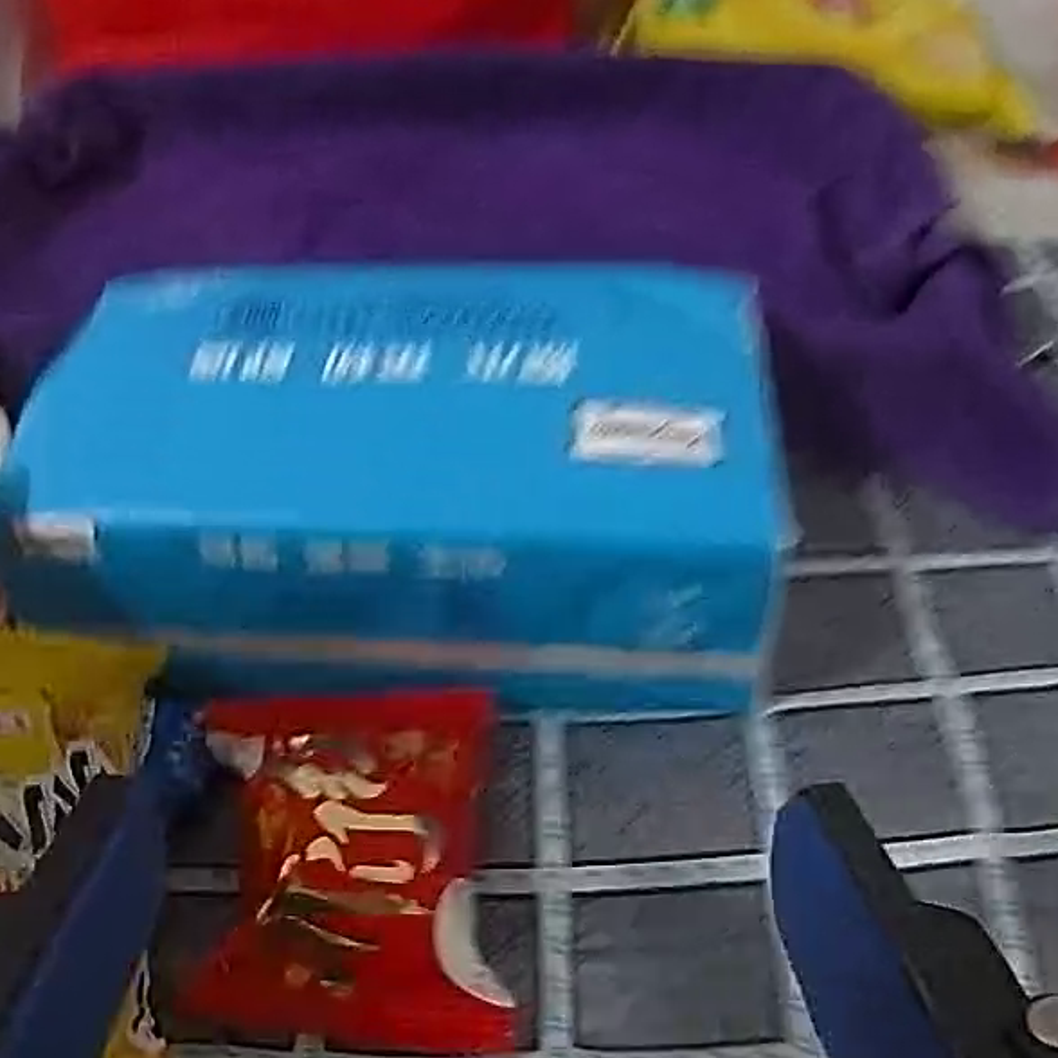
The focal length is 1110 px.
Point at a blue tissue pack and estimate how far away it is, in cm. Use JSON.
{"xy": [376, 477], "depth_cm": 19.9}
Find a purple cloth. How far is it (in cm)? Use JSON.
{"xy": [787, 177], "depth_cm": 37.4}
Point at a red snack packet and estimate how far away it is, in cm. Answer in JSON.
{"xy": [357, 949], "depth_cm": 17.2}
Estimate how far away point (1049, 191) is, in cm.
39.0
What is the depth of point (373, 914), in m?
0.174
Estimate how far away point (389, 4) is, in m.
0.416
